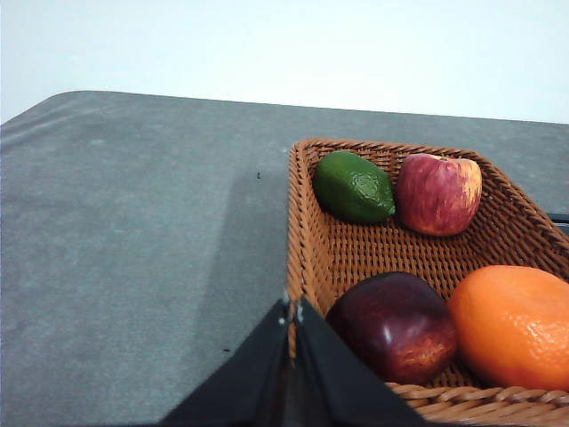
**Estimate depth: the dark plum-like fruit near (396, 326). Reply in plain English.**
From the lens, the dark plum-like fruit near (396, 326) is about 198 millimetres away.

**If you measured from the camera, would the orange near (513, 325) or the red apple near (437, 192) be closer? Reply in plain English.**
Out of the orange near (513, 325) and the red apple near (437, 192), closest to the camera is the orange.

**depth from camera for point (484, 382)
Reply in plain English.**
Judging by eye, point (484, 382) is 229 millimetres from the camera.

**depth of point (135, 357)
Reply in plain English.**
The camera is separated from point (135, 357) by 248 millimetres.

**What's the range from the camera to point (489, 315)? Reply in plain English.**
Looking through the camera, point (489, 315) is about 215 millimetres away.

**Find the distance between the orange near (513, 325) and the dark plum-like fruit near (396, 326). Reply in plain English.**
The orange near (513, 325) and the dark plum-like fruit near (396, 326) are 62 millimetres apart.

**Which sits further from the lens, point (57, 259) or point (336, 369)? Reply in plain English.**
Between point (336, 369) and point (57, 259), the one lying at greater depth is point (57, 259).

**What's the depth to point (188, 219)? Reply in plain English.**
Point (188, 219) appears at a camera distance of 382 millimetres.

